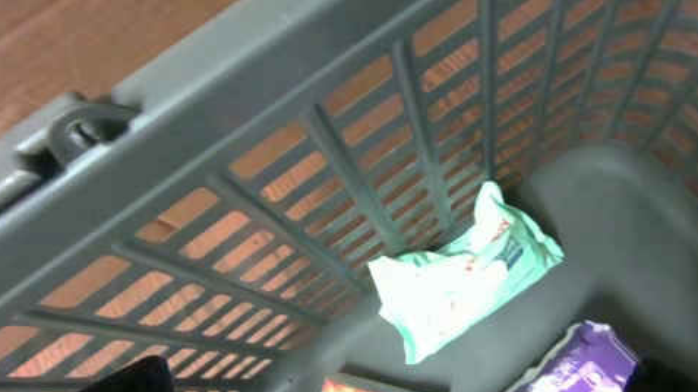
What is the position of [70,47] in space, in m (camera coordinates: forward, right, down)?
(0.237, -0.129, -0.069)

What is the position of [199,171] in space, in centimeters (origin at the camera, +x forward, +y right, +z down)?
(14.3, -4.3, -0.7)

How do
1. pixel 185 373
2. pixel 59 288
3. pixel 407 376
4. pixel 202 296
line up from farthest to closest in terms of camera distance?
pixel 407 376 > pixel 185 373 > pixel 202 296 > pixel 59 288

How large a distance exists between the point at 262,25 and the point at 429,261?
0.208 meters

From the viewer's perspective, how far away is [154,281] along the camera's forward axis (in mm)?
175

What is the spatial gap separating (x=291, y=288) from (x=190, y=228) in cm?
9.7

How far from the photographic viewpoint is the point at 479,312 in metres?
0.288

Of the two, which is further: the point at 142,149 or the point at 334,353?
the point at 334,353

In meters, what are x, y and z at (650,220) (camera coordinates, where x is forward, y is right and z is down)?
(0.311, 0.210, 0.017)

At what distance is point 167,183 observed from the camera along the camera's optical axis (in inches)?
5.49

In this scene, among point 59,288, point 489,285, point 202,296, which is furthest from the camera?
point 489,285

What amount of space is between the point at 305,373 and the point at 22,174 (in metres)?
0.253

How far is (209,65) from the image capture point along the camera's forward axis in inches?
4.81

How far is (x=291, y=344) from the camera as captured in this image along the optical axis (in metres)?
0.311

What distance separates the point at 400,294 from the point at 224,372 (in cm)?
11.3

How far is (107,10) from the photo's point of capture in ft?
0.760

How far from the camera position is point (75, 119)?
0.117m

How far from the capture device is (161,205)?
0.145 meters

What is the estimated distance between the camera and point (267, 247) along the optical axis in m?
0.202

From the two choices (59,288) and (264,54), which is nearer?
(264,54)

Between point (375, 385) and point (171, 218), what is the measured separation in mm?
210

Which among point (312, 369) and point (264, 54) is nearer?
point (264, 54)

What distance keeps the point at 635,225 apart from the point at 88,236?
322mm
